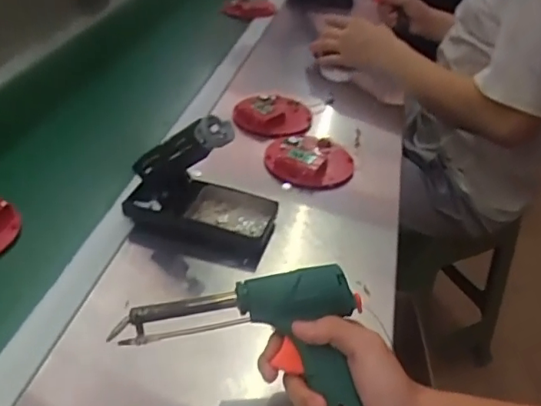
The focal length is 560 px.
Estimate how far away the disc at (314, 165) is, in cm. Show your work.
Edges: (264, 156), (354, 168)
Physical span ≈ 12.7 cm
Apparent span = √((354 − 264)² + (168 − 156)²) = 91 px
Depth = focal length × physical span / apparent span = 560 × 12.7 / 91 = 78.2 cm
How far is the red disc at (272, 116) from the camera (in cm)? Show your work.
Edges: (232, 117), (312, 114)
Physical span ≈ 12.8 cm
Apparent span = √((312 − 232)² + (117 − 114)²) = 80 px
Depth = focal length × physical span / apparent span = 560 × 12.8 / 80 = 89.6 cm
